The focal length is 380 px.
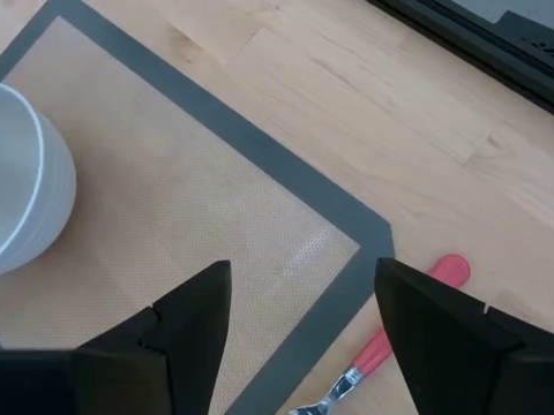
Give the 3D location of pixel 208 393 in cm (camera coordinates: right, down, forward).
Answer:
(-1.5, 4.1, 8.2)

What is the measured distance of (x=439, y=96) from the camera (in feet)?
0.890

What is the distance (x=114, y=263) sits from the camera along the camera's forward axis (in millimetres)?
293

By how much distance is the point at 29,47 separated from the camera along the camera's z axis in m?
0.366

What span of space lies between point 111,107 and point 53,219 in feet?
0.388

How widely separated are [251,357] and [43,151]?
7.72 inches

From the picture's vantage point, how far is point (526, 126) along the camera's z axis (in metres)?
0.255

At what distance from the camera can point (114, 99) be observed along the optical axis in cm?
32.9

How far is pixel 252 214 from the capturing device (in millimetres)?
279

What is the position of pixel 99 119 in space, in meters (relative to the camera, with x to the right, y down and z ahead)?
(-0.158, -0.079, 0.328)

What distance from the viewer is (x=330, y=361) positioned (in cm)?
24.5

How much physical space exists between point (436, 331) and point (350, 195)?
196 mm

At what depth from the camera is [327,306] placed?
25.4 cm

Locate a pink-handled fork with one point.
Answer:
[439,273]

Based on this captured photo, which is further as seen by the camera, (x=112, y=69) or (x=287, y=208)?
(x=112, y=69)

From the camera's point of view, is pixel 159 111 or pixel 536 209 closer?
pixel 536 209

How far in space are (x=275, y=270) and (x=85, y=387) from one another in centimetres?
23.2

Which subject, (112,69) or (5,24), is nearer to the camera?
(112,69)
